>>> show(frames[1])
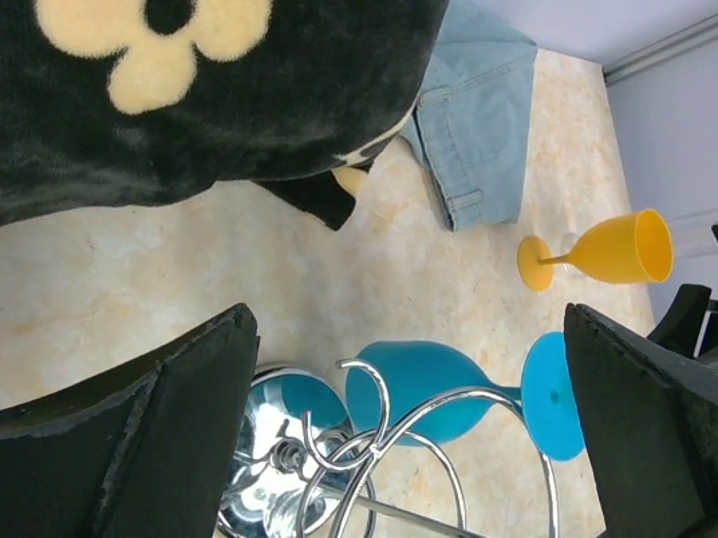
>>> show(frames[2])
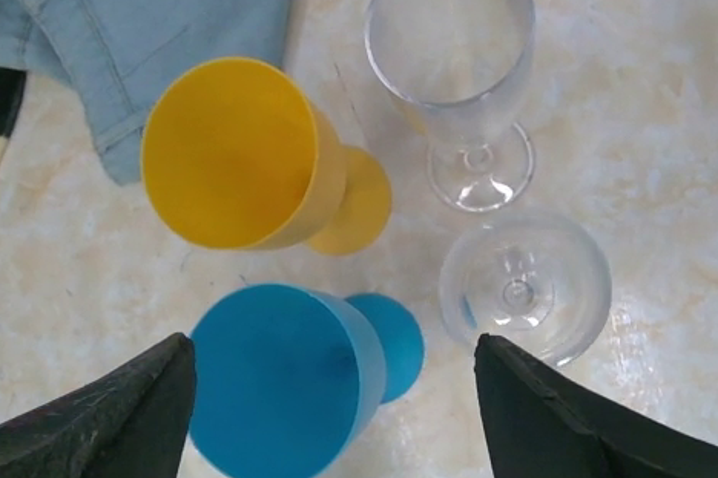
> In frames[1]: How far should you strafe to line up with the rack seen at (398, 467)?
1 cm to the left
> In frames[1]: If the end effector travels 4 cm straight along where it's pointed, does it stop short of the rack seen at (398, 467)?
Yes
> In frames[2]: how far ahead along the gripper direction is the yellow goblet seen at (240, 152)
17 cm
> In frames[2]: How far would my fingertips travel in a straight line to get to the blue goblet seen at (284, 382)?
18 cm
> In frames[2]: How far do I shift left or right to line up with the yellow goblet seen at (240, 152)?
6 cm to the left
